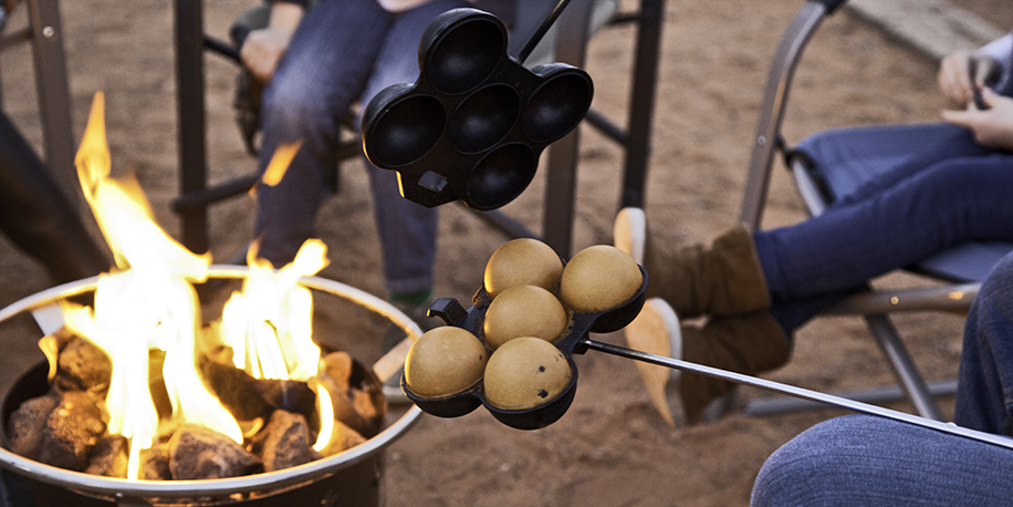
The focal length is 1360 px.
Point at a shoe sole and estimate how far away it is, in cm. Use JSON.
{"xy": [664, 343], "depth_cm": 159.6}
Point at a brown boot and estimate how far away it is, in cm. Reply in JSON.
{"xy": [697, 269], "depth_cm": 169.1}
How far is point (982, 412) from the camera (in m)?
1.315
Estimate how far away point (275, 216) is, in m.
1.952
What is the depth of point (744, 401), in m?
2.005
